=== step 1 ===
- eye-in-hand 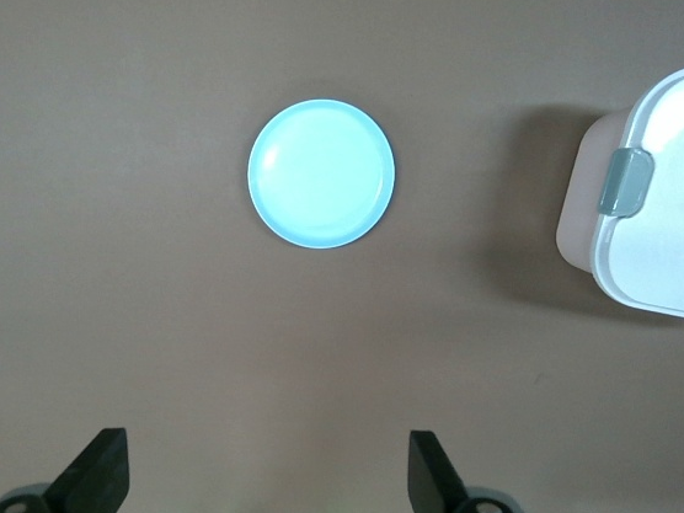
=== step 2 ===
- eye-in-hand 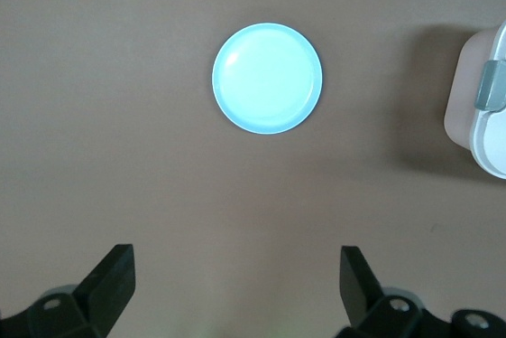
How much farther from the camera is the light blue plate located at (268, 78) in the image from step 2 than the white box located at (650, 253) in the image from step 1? 12.9 cm.
